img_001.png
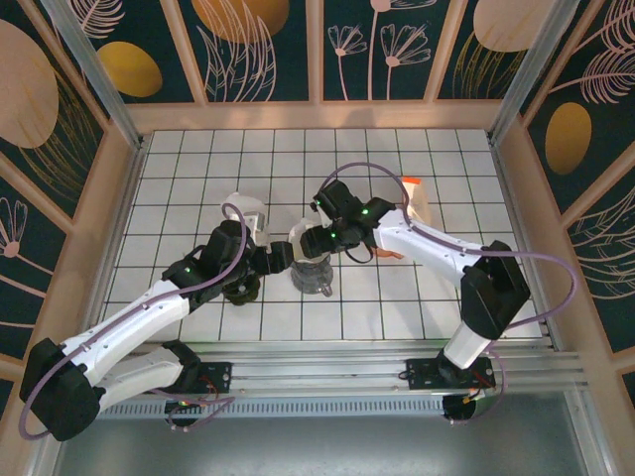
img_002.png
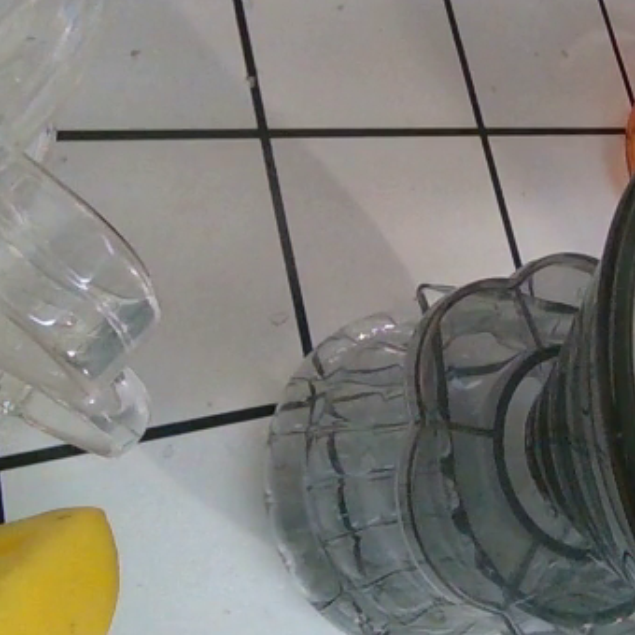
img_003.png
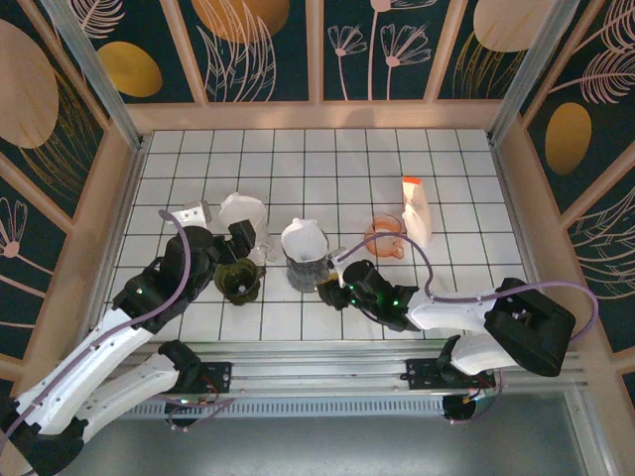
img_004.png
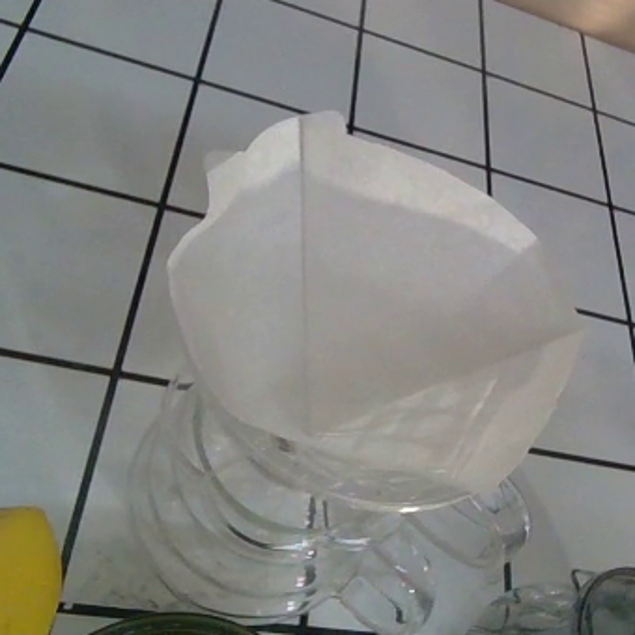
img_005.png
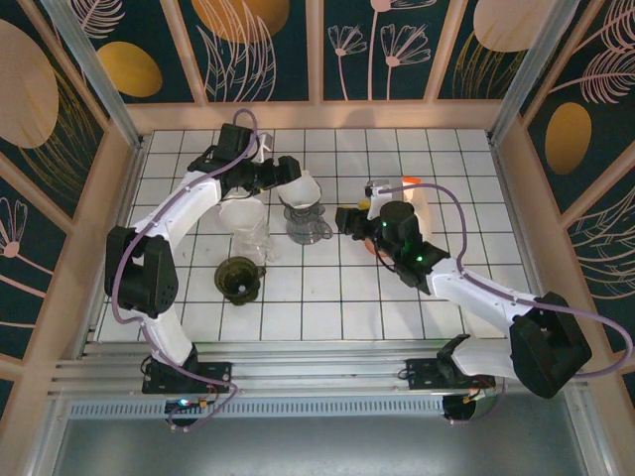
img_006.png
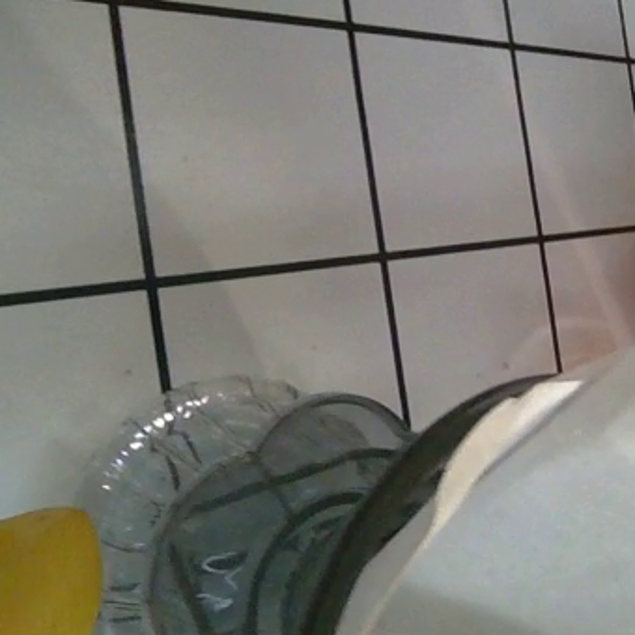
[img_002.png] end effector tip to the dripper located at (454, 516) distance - 7cm
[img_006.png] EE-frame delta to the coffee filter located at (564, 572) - 3cm right / 5cm down / 4cm forward
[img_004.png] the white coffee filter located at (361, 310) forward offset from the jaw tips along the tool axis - 13cm
